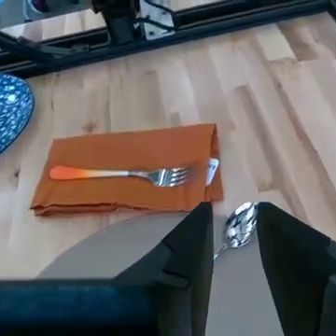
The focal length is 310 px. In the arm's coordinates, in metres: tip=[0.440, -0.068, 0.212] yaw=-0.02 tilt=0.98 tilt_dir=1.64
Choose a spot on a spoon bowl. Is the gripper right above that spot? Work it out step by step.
Spoon bowl: at (238, 222)
Where the gripper would land: (249, 319)
Error right in the picture ≈ -0.005 m
Error up in the picture ≈ 0.099 m
Picture right, in the arm's axes = (cos(yaw), sin(yaw)) = (cos(-0.02), sin(-0.02)) = (1.000, -0.020)
Picture up, in the arm's axes = (-sin(yaw), cos(yaw)) = (0.020, 1.000)
Move = error right × picture right + error up × picture up = -0.005 × (1.000, -0.020) + 0.099 × (0.020, 1.000) = (-0.003, 0.099) m
New position = tip + move = (0.440, -0.068) + (-0.003, 0.099) = (0.437, 0.031) m
Distance to move = √((-0.003)² + 0.099²) = 0.099 m
Lined up (within 0.02 m)? 0.099 ≥ 0.02, so no
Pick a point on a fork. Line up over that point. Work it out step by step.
Fork: at (129, 175)
Where the gripper would land: (249, 319)
Error right in the picture ≈ -0.136 m
Error up in the picture ≈ 0.161 m
Picture right, in the arm's axes = (cos(yaw), sin(yaw)) = (cos(-0.02), sin(-0.02)) = (1.000, -0.020)
Picture up, in the arm's axes = (-sin(yaw), cos(yaw)) = (0.020, 1.000)
Move = error right × picture right + error up × picture up = -0.136 × (1.000, -0.020) + 0.161 × (0.020, 1.000) = (-0.133, 0.164) m
New position = tip + move = (0.440, -0.068) + (-0.133, 0.164) = (0.307, 0.096) m
Distance to move = √((-0.133)² + 0.164²) = 0.211 m
Lined up already (within 0.02 m)? 0.211 ≥ 0.02, so no
